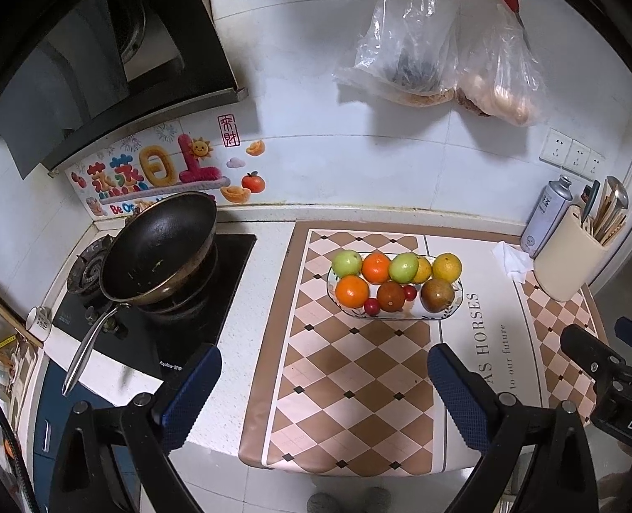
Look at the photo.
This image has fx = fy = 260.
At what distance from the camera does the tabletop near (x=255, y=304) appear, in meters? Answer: 0.508 m
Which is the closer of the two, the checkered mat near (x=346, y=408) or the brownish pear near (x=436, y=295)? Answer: the checkered mat
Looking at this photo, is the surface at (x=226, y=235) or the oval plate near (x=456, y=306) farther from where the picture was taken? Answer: the surface at (x=226, y=235)
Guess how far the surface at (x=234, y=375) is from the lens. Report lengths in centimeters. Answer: 40.8 cm
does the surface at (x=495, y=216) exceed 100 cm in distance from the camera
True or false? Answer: false
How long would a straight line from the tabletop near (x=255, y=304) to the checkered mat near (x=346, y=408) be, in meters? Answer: 0.272 m
